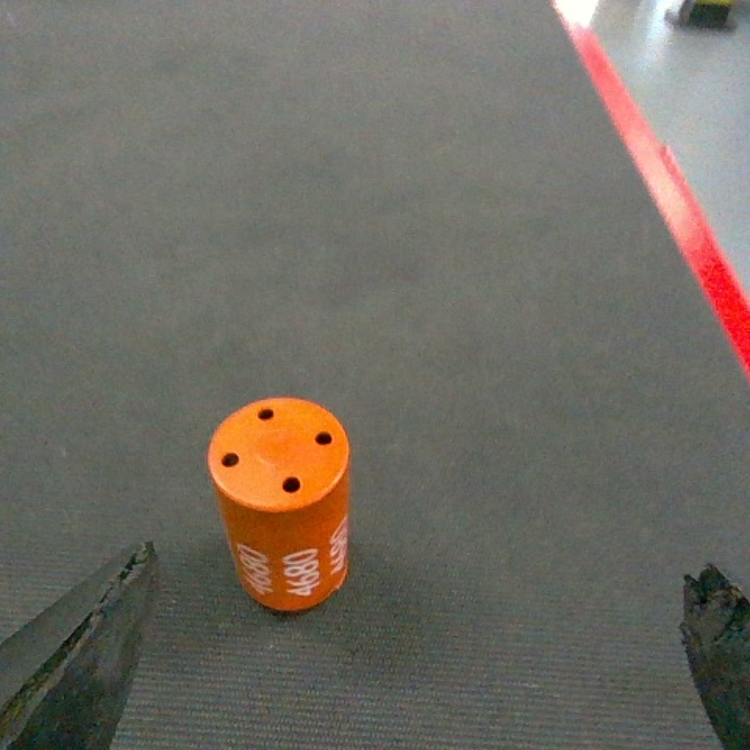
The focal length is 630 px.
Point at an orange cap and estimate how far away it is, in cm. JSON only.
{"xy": [278, 453], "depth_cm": 19.5}
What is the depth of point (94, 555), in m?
0.254
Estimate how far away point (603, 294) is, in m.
0.388
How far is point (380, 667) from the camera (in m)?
0.226
